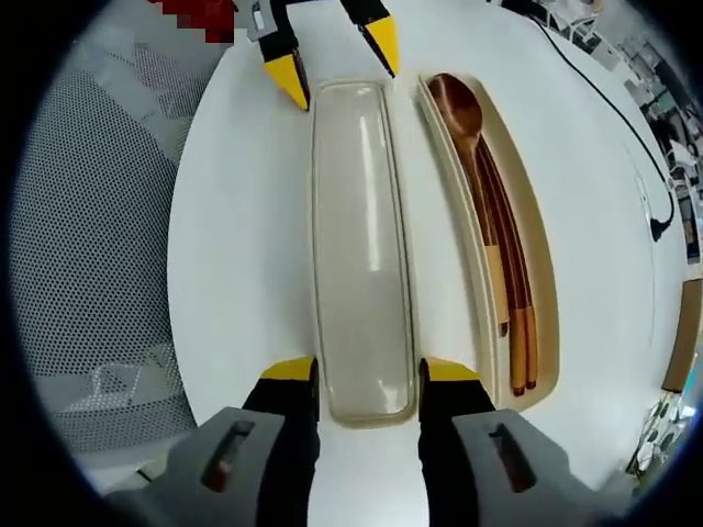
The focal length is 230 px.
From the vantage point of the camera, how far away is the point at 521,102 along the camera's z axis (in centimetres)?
15.0

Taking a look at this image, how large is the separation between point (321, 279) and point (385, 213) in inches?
2.03

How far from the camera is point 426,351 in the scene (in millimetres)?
121

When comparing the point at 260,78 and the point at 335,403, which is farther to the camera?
the point at 260,78

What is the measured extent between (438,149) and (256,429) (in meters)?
0.172

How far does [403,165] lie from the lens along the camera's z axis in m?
0.137

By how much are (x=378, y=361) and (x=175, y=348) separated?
6.02 inches

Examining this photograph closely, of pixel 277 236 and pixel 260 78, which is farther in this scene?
pixel 260 78

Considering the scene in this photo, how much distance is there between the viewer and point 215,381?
12.2 centimetres

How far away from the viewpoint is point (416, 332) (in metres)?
0.119

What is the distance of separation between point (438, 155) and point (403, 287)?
89 millimetres

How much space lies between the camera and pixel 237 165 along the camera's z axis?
0.142 metres

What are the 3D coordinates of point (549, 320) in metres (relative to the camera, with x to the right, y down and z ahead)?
(0.115, 0.039, 0.106)

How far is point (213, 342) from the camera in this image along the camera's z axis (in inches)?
4.95

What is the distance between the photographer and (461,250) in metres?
0.130

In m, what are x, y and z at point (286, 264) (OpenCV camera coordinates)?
(-0.045, 0.004, 0.132)

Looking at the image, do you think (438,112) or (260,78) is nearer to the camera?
(438,112)

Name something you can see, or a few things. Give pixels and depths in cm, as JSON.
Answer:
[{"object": "spoon", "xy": [460, 105], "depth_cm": 12.6}, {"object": "lid", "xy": [358, 220], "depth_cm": 13.1}]
